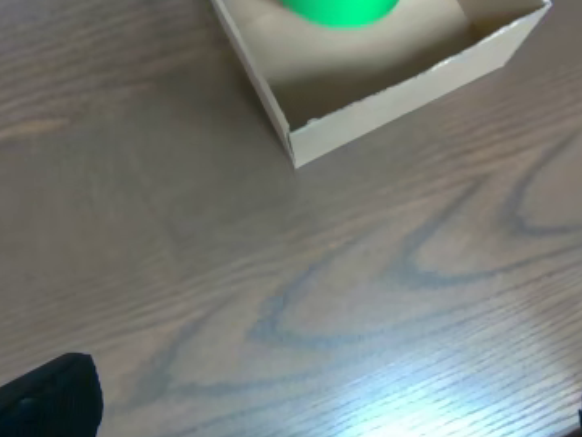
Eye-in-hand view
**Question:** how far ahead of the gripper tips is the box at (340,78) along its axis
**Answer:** The remaining forward travel before the fingers are even with the box is 14.1 in.

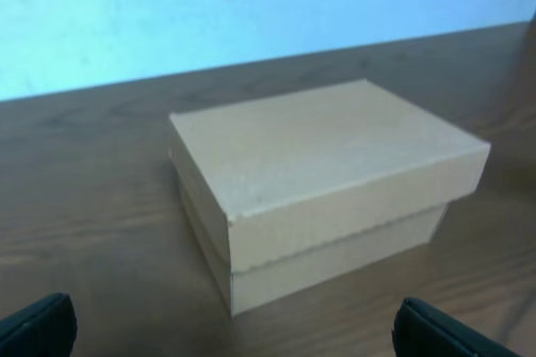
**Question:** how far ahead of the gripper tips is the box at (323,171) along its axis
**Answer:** The remaining forward travel before the fingers are even with the box at (323,171) is 5.4 in.

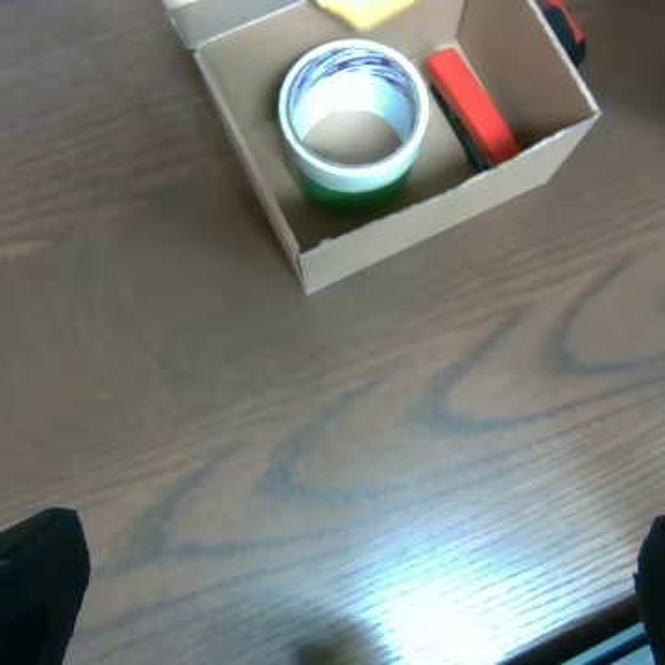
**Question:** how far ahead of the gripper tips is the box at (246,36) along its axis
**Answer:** The remaining forward travel before the fingers are even with the box is 12.5 in.

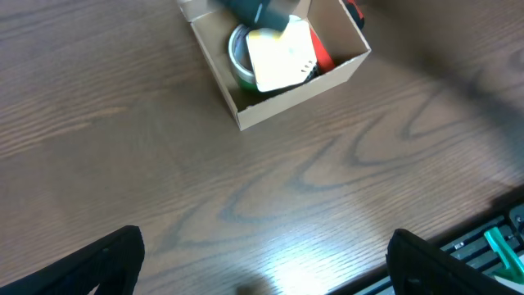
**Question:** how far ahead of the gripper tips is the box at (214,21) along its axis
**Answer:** The remaining forward travel before the fingers are even with the box is 12.7 in.

